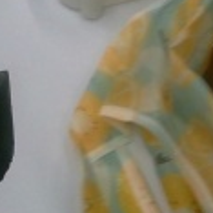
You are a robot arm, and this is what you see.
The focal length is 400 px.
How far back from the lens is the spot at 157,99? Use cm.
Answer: around 22.5 cm
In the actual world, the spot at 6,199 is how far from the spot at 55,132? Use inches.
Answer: around 1.9 in
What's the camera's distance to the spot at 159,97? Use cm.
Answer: around 22.6 cm
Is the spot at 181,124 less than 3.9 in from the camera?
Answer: no
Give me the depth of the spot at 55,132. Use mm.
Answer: around 248 mm
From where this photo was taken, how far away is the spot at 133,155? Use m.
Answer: around 0.230 m
